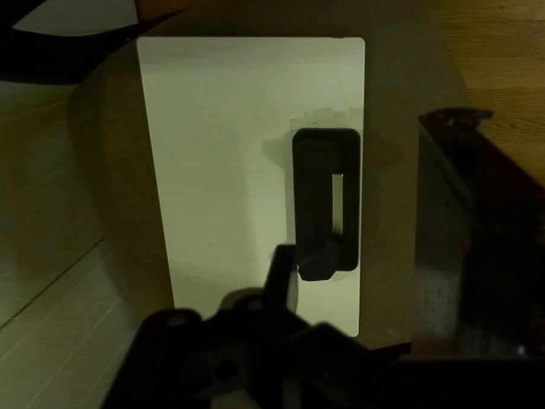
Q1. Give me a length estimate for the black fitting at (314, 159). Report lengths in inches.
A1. ~5.3 inches

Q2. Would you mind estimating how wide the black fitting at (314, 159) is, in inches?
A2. ~2.3 inches

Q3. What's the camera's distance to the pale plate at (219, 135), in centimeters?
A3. ~39.8 centimeters

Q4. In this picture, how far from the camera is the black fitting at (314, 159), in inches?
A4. ~15.0 inches

